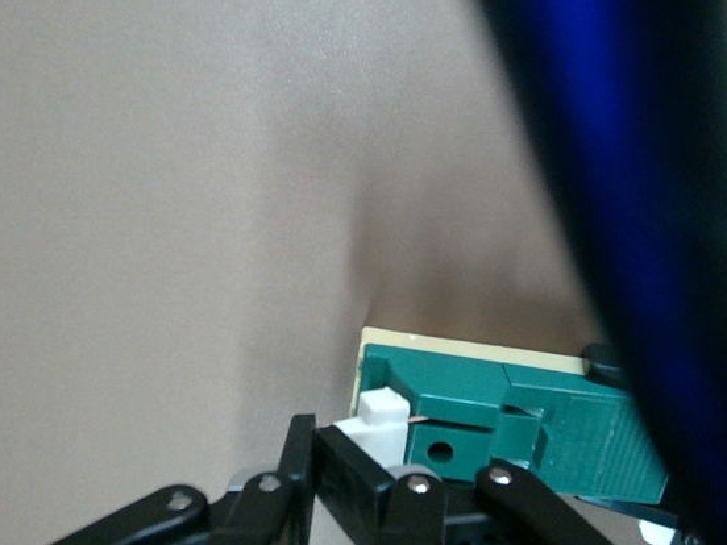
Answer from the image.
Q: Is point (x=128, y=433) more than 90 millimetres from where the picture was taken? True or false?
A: True.
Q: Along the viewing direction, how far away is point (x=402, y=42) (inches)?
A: Somewhere near 7 inches.
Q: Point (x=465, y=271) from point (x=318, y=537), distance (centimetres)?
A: ~14 centimetres
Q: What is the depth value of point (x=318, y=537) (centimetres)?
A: 23 centimetres from the camera.
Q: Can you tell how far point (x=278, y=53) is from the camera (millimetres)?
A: Maybe 182 millimetres.
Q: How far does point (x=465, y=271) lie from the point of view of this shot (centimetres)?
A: Around 20 centimetres.
